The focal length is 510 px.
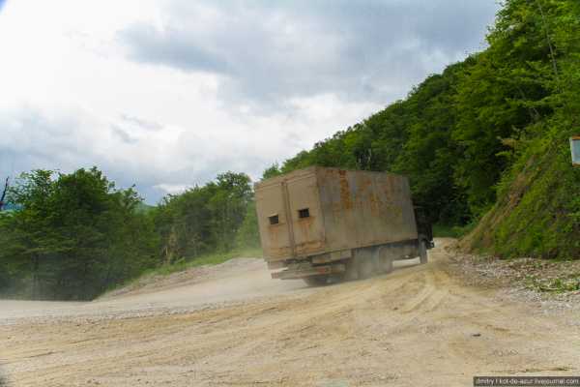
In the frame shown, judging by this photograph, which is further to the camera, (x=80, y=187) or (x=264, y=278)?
(x=80, y=187)

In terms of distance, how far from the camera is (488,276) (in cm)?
1317

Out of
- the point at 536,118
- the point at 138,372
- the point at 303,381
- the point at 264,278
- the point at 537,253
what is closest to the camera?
the point at 303,381

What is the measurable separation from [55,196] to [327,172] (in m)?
30.6

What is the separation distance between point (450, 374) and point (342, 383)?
1055mm

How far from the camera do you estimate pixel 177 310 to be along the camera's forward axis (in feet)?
40.8

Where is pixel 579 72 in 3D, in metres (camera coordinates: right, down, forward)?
(7.09, -2.97, 12.41)

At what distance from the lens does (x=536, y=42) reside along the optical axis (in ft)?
95.8

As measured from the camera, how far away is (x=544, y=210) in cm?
1612

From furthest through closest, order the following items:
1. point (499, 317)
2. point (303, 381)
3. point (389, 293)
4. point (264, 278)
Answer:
1. point (264, 278)
2. point (389, 293)
3. point (499, 317)
4. point (303, 381)

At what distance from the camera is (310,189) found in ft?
52.4

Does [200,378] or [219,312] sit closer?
[200,378]

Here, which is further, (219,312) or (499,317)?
(219,312)

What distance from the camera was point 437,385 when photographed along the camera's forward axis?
457 cm

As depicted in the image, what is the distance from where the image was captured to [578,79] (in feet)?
41.5

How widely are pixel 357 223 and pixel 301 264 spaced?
2.46 metres

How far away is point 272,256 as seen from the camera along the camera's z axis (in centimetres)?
1689

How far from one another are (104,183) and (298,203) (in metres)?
34.1

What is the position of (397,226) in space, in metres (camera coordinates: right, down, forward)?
(4.22, 1.30, 19.83)

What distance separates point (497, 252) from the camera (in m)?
18.1

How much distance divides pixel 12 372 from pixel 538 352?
6155 mm

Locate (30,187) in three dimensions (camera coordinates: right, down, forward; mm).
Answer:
(-20995, -508, 41000)

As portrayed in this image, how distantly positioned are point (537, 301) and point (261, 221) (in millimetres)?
9939
